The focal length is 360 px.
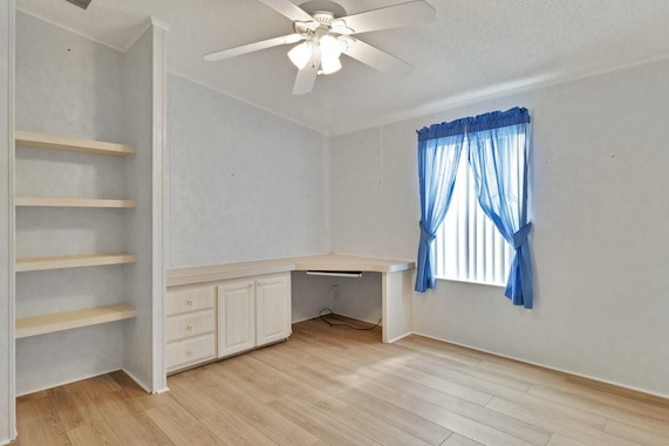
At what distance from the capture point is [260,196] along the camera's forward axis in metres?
3.96

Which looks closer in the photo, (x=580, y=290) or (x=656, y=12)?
(x=656, y=12)

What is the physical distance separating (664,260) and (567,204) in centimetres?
69

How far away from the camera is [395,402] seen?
246 centimetres

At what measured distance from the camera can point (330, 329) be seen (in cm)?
408

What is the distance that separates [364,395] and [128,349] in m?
1.90

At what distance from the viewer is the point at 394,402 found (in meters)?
2.46

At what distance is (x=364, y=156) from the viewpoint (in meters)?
4.35

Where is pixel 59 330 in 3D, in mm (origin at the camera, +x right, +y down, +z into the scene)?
(-1912, 748, 2428)

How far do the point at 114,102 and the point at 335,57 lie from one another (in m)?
1.98

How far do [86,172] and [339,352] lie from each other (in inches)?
103

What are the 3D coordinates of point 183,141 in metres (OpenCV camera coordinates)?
(-1.40, -0.76, 3.32)

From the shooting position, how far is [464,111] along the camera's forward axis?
3529mm

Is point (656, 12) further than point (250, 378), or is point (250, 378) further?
point (250, 378)

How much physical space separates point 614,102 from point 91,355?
4.38m

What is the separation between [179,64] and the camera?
313 cm

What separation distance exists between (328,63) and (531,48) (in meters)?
1.48

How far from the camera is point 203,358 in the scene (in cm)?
293

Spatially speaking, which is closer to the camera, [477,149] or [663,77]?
[663,77]

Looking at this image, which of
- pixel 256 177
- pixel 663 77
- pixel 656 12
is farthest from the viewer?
pixel 256 177

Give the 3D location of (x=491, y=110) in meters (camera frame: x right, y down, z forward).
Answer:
(1.41, -1.01, 3.36)

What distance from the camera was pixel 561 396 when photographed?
2.59m

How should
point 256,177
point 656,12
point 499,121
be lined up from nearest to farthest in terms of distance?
1. point 656,12
2. point 499,121
3. point 256,177
